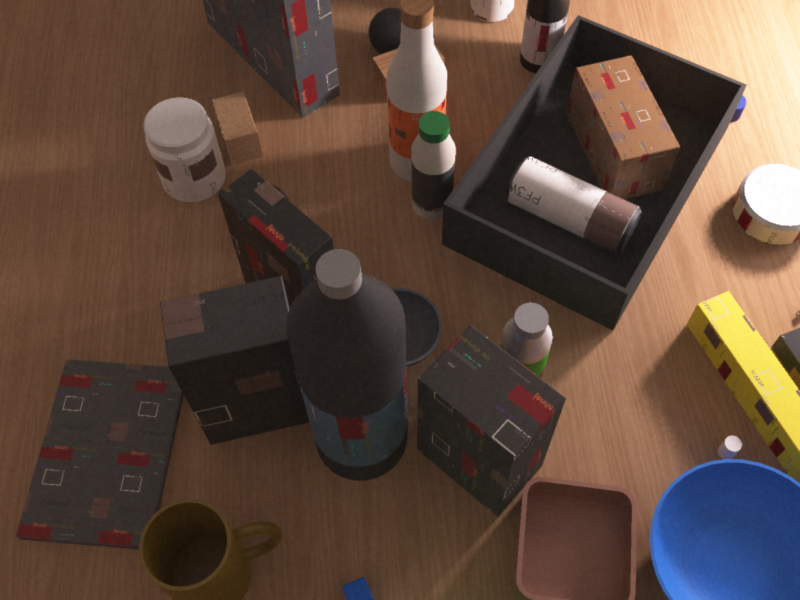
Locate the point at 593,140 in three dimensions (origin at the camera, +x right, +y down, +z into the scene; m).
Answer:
(0.209, -0.172, 1.021)

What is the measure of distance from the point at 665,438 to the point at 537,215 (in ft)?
0.87

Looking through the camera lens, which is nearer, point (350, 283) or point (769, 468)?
point (350, 283)

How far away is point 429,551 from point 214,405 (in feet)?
0.76

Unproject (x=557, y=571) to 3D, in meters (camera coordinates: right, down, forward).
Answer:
(0.139, 0.239, 0.834)

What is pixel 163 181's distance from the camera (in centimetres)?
101.3

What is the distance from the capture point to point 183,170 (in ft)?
3.21

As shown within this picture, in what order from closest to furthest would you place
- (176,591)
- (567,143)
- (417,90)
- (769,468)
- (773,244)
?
(176,591)
(769,468)
(417,90)
(773,244)
(567,143)

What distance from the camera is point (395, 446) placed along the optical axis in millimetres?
843

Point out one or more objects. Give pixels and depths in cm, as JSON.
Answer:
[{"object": "mug", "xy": [199, 549], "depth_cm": 84.6}]

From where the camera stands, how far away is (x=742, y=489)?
852 millimetres

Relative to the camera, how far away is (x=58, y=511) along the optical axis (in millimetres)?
860

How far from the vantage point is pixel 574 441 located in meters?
0.90

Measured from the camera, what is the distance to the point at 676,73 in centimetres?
104.3

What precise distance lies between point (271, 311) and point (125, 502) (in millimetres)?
248

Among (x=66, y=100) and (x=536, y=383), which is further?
(x=66, y=100)

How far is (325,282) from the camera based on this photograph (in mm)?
624

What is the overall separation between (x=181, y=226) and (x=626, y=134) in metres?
0.48
